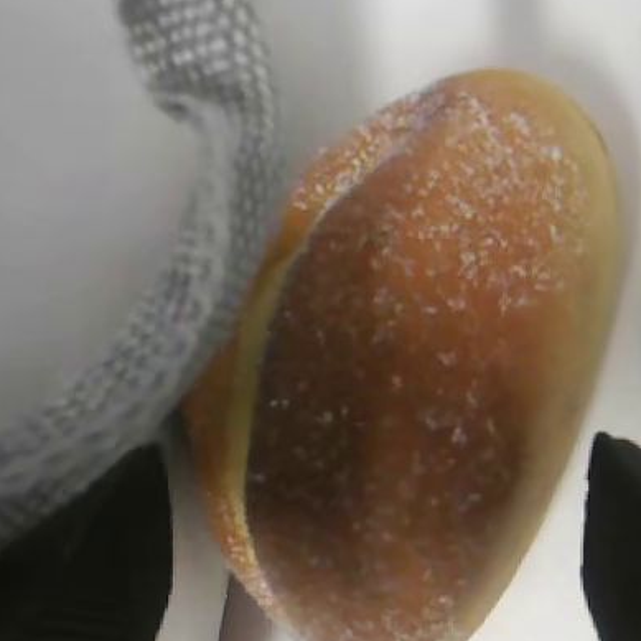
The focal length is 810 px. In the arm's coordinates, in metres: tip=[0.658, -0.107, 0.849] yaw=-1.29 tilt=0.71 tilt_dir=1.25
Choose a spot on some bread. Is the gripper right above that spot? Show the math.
Bread: at (412, 374)
Spot straight below the gripper: (375, 497)
Offset right in the image ≈ 0.010 m
Offset up in the image ≈ 0.019 m
Image right, in the arm's axes = (cos(yaw), sin(yaw)) = (cos(-1.29), sin(-1.29)) = (0.277, -0.961)
Image up, in the arm's axes = (-sin(yaw), cos(yaw)) = (0.961, 0.277)
Move = offset right * image right + offset up * image up = 0.010 * (0.277, -0.961) + 0.019 * (0.961, 0.277) = (0.021, -0.004) m
Target = tip + move = (0.658, -0.107) + (0.021, -0.004) = (0.679, -0.111) m
Length of the move = sqrt(0.021^2 + (-0.004)^2) = 0.021 m
Lined up (within 0.02 m)? 0.021 >= 0.02, so no
